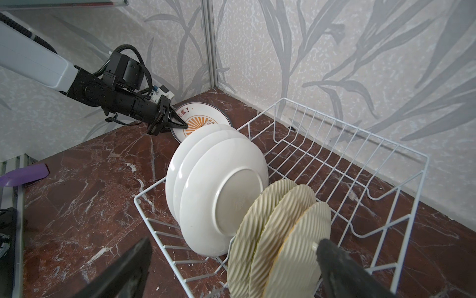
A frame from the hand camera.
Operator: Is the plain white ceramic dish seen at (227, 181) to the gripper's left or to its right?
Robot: Hmm, left.
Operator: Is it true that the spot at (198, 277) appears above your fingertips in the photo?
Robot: No.
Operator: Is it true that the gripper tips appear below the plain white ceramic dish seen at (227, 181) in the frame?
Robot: Yes.
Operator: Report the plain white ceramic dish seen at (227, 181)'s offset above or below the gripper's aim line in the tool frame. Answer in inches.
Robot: It's 3 inches down in the gripper's frame.
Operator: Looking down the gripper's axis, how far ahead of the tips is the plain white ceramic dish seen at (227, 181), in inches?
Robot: 6 inches from the fingertips.
